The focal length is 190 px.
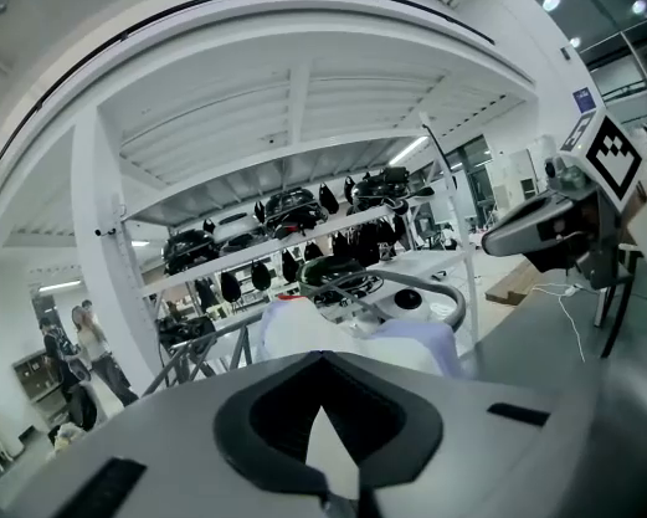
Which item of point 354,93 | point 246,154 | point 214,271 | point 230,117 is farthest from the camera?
point 246,154

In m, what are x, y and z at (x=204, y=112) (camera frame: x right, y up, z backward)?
(-1.123, 1.403, -1.308)

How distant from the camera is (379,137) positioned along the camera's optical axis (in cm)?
93.8

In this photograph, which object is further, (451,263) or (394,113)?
(394,113)

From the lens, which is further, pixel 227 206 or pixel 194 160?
pixel 194 160

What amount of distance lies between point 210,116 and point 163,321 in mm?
1875

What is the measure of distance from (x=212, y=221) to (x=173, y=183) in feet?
5.48

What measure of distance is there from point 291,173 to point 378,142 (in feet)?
1.97

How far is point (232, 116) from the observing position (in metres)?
1.53

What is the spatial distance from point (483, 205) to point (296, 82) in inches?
188.74

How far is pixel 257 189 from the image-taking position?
4.147ft

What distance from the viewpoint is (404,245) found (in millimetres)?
1705

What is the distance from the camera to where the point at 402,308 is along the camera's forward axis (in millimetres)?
1111

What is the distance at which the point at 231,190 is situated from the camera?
3.560ft

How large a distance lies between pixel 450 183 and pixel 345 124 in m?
2.06

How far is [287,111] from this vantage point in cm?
177.2

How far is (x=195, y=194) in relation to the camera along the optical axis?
89.9cm

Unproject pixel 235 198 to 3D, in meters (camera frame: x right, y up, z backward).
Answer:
(-0.638, 0.443, -1.238)

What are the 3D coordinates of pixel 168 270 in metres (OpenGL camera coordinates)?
(-0.777, -0.058, -0.770)

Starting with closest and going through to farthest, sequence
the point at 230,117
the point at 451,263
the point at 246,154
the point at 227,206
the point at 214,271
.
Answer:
1. the point at 214,271
2. the point at 451,263
3. the point at 227,206
4. the point at 230,117
5. the point at 246,154

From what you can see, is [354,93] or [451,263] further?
[354,93]

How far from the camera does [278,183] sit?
1296 millimetres

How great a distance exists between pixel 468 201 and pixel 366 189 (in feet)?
15.13
